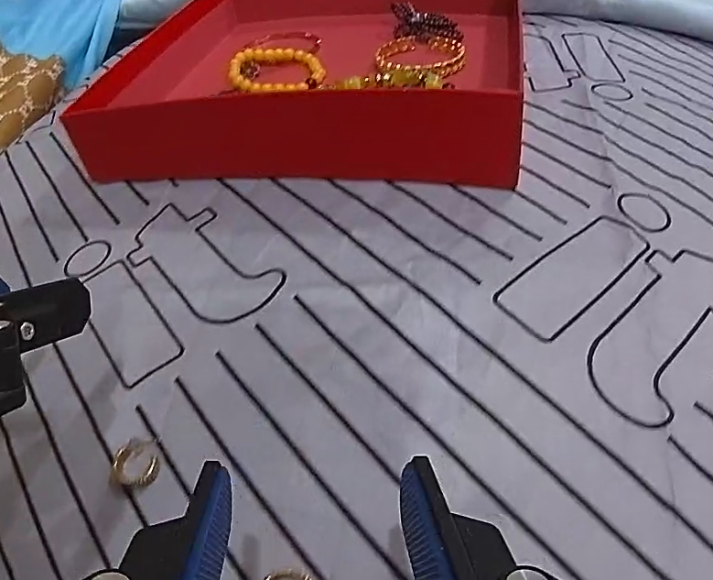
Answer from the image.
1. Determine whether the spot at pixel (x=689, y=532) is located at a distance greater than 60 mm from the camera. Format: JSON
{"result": true}
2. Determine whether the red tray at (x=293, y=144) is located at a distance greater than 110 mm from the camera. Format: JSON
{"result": true}
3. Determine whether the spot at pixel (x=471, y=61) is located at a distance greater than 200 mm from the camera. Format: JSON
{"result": true}
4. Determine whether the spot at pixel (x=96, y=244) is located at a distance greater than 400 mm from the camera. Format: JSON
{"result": false}
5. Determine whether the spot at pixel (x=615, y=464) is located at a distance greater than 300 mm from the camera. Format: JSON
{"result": false}
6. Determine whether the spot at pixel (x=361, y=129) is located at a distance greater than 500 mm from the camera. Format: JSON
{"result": false}
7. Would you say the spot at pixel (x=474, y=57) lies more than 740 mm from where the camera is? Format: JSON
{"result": false}
